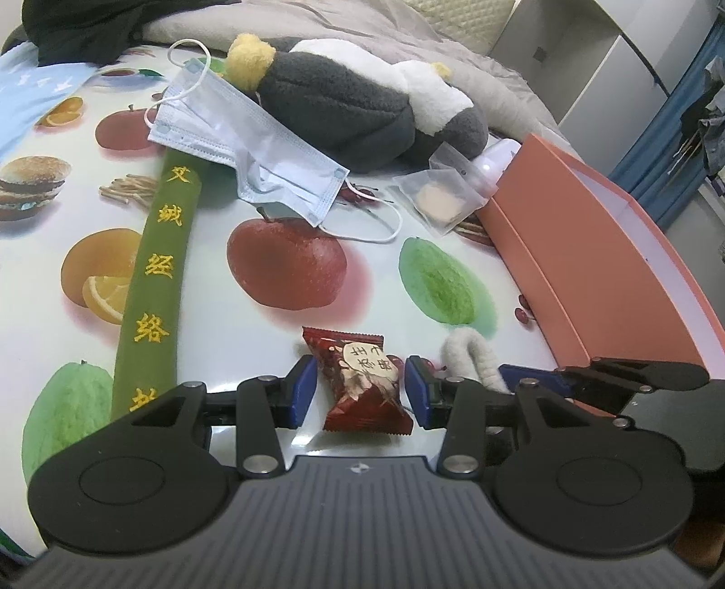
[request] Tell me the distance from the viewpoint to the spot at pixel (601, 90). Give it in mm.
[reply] 1359 mm.
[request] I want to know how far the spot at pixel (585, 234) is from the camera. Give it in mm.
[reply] 246 mm.
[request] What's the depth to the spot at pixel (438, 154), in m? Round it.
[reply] 0.35 m.
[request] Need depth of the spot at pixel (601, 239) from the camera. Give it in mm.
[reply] 230 mm.
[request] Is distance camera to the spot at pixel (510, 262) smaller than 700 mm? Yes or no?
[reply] Yes.
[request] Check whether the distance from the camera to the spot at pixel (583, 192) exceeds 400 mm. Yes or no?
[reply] No.
